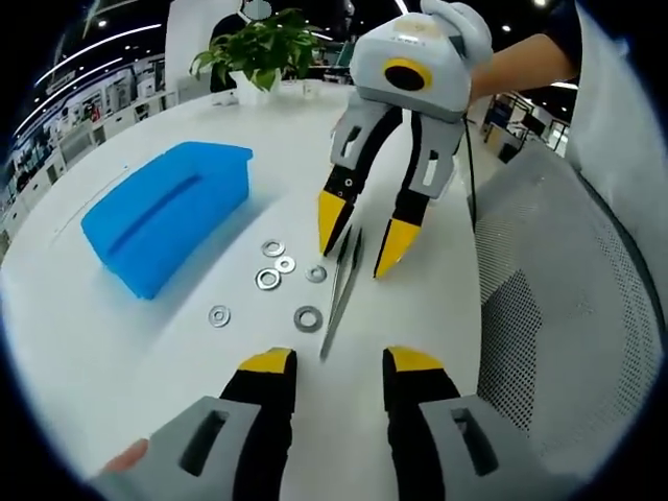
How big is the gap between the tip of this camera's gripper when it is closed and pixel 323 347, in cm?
2.0

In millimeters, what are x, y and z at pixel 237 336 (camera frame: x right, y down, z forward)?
(-65, 54, 126)

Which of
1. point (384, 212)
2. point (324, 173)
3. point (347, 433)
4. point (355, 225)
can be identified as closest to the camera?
point (347, 433)

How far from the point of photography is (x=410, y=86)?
0.304 feet

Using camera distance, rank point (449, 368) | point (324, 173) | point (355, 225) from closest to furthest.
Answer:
point (449, 368)
point (355, 225)
point (324, 173)

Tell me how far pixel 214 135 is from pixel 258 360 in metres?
0.449

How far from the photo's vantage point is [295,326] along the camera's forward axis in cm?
13.8

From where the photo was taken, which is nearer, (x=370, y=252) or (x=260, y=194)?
(x=370, y=252)

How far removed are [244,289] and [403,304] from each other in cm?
11.9

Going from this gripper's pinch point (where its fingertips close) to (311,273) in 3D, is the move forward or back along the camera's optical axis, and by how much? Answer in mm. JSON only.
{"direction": "forward", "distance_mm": 53}

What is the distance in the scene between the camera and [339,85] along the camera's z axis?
4.274ft

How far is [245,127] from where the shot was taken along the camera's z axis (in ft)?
1.280

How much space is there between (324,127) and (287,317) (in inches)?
16.59

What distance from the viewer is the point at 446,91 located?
0.289 ft

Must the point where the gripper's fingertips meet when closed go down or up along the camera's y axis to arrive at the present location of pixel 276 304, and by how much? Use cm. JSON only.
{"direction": "up", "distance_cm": 2.3}

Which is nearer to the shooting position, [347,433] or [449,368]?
[347,433]

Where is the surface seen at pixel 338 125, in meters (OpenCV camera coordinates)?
(0.001, -0.095, 0.145)

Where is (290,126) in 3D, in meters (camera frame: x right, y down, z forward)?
(-0.101, -0.269, 0.410)

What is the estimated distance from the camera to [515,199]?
0.759 feet

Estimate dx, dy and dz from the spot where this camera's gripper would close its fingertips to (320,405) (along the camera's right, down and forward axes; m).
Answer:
(-0.013, 0.030, -0.010)

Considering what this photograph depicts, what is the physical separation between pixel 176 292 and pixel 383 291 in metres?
0.162

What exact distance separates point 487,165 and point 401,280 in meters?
3.931

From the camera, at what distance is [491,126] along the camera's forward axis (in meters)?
3.488

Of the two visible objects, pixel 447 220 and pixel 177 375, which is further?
pixel 447 220

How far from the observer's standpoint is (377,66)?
8.9 cm

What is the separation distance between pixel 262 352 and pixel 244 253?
3.35 inches

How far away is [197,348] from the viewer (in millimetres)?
113
